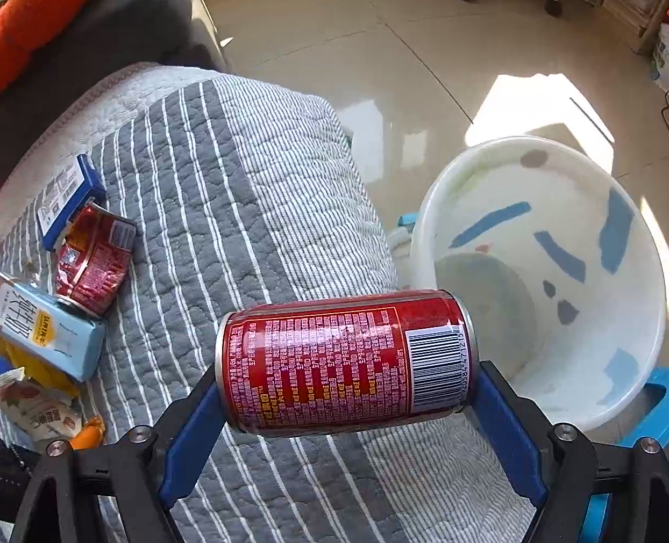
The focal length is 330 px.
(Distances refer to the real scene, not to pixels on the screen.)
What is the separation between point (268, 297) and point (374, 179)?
38.6 cm

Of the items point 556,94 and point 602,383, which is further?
point 556,94

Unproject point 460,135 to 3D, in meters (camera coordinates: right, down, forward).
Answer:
(0.228, -0.252, 0.542)

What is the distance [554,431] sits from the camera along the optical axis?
0.213 feet

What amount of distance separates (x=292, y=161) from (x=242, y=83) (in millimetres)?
133

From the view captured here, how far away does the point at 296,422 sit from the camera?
0.313 feet

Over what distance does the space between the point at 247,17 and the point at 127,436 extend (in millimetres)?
1103

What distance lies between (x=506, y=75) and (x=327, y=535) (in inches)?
32.79

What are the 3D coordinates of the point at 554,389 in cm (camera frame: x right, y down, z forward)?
(16.9, 9.1, 20.3)

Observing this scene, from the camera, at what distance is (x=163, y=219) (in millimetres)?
247

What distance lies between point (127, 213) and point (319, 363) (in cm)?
25.9

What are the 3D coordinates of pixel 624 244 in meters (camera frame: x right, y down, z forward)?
(0.215, -0.022, 0.176)

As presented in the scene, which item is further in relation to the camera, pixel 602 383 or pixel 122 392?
pixel 122 392

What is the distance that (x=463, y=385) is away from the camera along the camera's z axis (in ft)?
0.31

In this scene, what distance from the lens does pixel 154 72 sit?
320mm

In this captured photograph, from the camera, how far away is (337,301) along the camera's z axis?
0.363 ft

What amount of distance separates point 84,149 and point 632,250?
1.783 feet

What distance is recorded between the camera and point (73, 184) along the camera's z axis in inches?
9.72

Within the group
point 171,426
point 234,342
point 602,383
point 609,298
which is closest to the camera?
point 171,426

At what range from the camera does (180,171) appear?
0.26m

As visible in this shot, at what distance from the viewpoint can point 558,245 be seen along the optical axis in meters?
0.25

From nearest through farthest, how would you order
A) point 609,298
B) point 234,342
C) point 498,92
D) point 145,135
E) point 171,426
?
point 171,426 → point 234,342 → point 609,298 → point 145,135 → point 498,92
